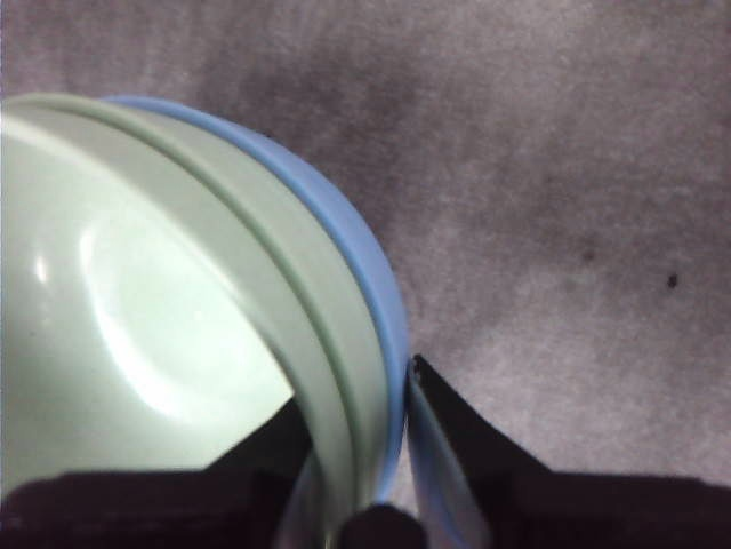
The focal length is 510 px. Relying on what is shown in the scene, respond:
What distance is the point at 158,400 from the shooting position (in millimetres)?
158

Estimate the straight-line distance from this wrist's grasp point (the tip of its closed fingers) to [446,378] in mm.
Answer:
47

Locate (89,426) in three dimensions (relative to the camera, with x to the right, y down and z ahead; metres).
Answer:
(-0.083, 0.044, 0.150)

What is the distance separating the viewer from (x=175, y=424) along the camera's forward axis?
157 millimetres

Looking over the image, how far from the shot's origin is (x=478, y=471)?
0.276ft

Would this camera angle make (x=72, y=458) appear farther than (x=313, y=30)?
No

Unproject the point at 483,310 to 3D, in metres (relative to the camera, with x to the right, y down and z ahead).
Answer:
(0.035, 0.012, 0.166)

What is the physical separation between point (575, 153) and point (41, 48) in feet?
0.68

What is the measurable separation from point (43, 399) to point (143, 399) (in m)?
0.03

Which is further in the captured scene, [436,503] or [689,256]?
[689,256]

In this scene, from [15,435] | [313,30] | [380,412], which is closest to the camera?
[380,412]

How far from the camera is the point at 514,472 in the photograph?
0.262 ft

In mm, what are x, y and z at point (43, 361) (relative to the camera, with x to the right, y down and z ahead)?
(-93, 25, 146)

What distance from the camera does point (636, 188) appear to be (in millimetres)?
149

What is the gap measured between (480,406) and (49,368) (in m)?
0.13

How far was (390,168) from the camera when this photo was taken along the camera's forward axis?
0.17 metres

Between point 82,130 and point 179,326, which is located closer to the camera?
point 82,130

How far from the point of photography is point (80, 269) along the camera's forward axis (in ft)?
0.48

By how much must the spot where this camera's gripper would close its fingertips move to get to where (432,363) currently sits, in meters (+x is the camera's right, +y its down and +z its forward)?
(0.020, 0.005, 0.040)

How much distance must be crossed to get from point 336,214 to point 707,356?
115 mm

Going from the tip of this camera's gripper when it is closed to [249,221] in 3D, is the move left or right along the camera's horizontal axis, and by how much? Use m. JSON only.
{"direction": "left", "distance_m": 0.021}

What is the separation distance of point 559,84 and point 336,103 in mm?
70

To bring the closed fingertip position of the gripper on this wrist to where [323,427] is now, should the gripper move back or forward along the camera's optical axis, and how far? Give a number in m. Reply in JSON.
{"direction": "back", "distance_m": 0.048}

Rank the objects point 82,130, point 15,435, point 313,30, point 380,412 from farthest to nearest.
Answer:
1. point 313,30
2. point 15,435
3. point 380,412
4. point 82,130

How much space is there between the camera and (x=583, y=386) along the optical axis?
16.0cm

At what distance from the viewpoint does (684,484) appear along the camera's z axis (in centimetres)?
5.8

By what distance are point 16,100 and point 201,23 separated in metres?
0.11
